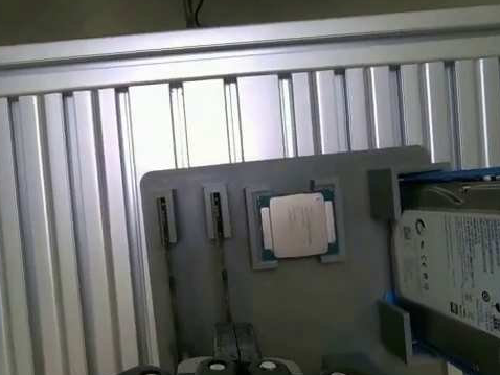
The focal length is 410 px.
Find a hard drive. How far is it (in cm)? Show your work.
Position in the image: (467, 230)
Opposite edges: (464, 173), (464, 369)
Size in pixels = 369 − 173 = 196 px
True size ≈ 10.5 cm
Depth = focal length × true size ÷ size in pixels = 410 × 10.5 ÷ 196 = 22.0 cm
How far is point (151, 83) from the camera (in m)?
0.302
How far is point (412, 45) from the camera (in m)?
0.299
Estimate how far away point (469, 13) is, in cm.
29.5
